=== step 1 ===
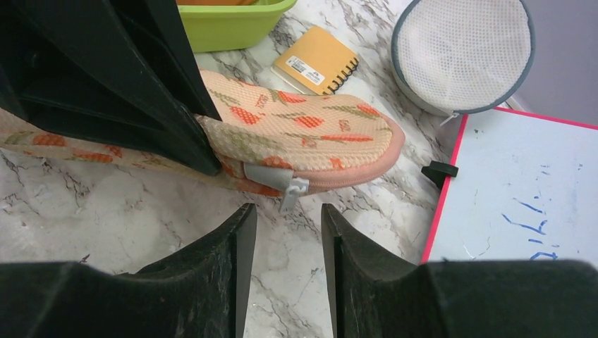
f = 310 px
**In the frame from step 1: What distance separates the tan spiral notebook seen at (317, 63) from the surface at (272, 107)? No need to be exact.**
20 centimetres

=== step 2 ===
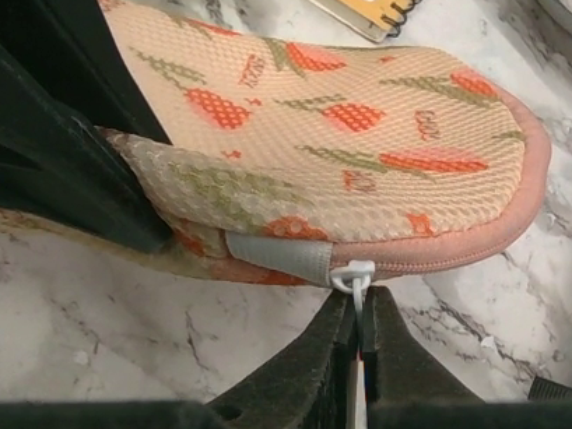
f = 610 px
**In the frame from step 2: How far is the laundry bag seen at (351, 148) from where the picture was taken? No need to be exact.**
Roughly 17 centimetres from the viewpoint.

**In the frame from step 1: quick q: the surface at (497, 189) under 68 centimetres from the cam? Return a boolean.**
true

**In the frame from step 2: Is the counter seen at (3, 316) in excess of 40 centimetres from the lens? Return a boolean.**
false

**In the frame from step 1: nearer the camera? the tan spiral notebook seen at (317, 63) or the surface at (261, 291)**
Pretty sure it's the surface at (261, 291).

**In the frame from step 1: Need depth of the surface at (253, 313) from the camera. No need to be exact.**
26 centimetres, roughly.

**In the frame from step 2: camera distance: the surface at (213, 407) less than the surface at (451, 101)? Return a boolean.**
true

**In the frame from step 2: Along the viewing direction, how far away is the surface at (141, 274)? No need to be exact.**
29 centimetres or so.

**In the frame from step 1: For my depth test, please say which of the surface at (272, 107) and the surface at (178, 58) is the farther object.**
The surface at (272, 107) lies farther out.

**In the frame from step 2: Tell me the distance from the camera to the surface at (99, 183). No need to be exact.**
That's 13 centimetres.

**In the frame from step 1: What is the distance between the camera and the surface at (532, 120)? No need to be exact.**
Roughly 39 centimetres from the viewpoint.

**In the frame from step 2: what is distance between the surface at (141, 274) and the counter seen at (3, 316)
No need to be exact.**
I get 6 centimetres.

